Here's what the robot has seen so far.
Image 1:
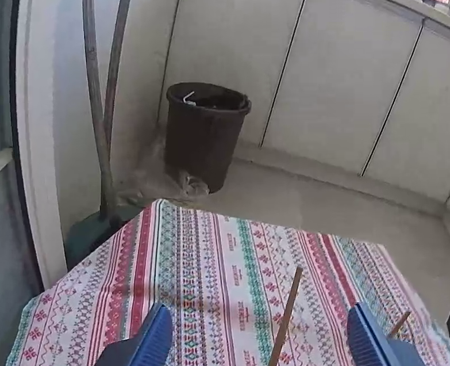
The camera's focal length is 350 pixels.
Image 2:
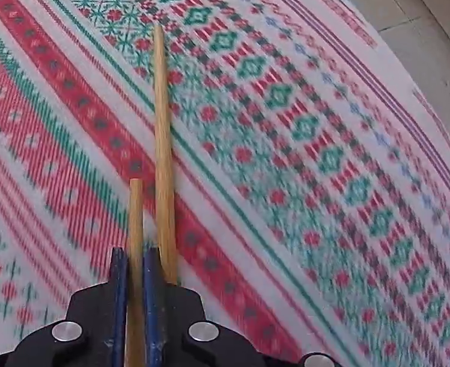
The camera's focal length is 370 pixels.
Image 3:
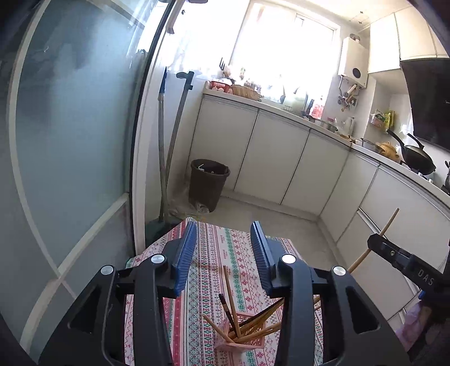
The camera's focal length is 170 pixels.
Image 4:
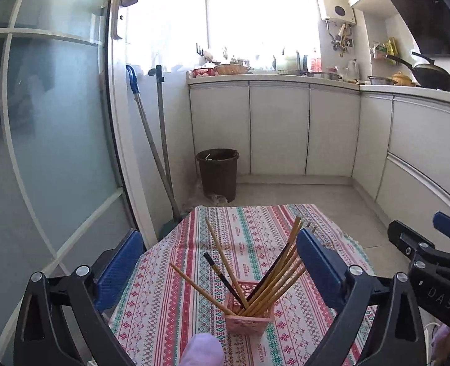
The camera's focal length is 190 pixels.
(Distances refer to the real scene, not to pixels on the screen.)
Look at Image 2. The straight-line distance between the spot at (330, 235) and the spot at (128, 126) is 3 inches.
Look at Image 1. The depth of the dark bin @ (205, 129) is 39 inches.
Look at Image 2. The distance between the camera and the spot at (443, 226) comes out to 6 inches.
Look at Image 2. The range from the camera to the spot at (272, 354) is 5 inches.
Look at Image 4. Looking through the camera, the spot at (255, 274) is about 16 inches away.
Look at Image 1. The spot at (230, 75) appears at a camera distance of 47 inches.
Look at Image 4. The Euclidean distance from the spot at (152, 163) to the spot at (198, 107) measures 25 inches.
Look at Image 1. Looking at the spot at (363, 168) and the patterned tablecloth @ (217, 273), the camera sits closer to the patterned tablecloth @ (217, 273).
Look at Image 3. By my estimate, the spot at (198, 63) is 31 inches from the camera.
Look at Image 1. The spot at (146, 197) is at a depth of 40 inches.
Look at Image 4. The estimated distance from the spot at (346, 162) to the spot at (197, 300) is 53 inches.
